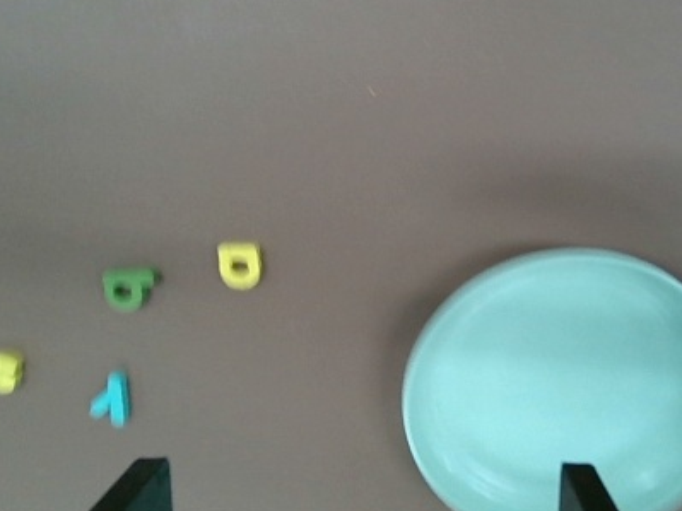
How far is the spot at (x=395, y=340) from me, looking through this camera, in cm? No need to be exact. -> roughly 41 cm
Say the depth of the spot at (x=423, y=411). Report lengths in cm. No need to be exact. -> roughly 41 cm
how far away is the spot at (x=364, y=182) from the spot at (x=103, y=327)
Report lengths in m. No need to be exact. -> roughly 0.19 m
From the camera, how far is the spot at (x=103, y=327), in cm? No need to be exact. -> roughly 44 cm
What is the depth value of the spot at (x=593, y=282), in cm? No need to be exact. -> roughly 37 cm
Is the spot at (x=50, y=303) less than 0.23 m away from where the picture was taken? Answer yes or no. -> no
